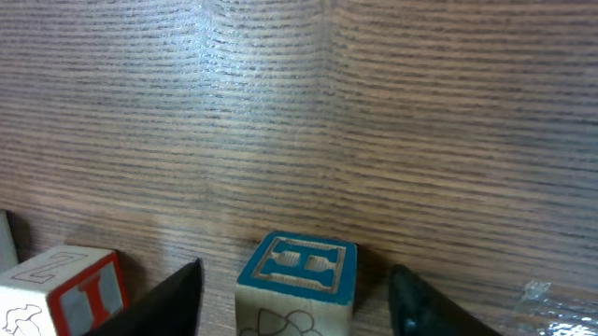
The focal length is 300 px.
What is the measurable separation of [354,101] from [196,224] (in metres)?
0.071

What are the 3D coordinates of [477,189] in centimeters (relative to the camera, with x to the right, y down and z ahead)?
(5.1, 0.6, 8.4)

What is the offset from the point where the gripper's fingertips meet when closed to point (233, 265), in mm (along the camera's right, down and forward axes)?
(-23, 2, 17)

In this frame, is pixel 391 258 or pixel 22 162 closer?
pixel 391 258

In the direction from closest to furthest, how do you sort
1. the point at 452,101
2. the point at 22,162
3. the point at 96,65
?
the point at 452,101 → the point at 96,65 → the point at 22,162

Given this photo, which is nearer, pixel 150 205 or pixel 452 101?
pixel 452 101

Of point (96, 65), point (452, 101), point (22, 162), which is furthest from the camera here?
point (22, 162)

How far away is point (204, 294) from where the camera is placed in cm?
11.9

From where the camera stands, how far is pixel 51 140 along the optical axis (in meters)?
0.118

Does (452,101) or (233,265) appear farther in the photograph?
(233,265)

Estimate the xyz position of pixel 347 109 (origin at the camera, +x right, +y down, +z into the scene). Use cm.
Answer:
(1.5, -1.6, 8.7)

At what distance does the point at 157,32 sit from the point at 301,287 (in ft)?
0.289

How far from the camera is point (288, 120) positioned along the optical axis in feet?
0.303

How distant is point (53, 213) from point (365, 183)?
5.16 inches

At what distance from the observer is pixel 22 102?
11.7 centimetres

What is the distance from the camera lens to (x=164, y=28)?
9.4cm

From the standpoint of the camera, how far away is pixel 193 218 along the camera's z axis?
111 millimetres

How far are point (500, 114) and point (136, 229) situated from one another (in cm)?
12.8

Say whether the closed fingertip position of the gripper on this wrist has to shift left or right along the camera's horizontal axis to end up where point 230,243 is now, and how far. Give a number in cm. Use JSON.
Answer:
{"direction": "left", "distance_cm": 2.4}

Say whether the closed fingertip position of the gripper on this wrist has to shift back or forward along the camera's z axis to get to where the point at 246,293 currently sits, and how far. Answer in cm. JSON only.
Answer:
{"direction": "back", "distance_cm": 1.9}

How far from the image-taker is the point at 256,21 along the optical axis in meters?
0.087

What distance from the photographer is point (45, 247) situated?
0.136 m

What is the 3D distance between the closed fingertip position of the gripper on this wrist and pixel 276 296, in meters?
0.021

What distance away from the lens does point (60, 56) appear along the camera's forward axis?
10.7cm

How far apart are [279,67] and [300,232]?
0.053 metres

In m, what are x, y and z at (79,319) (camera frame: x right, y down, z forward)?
(-0.078, 0.055, 0.109)
